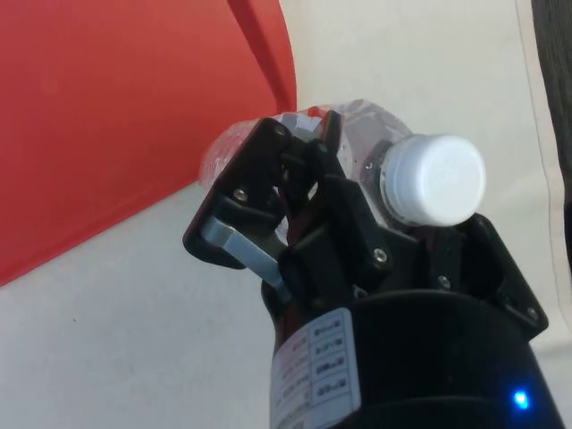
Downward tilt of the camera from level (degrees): 63
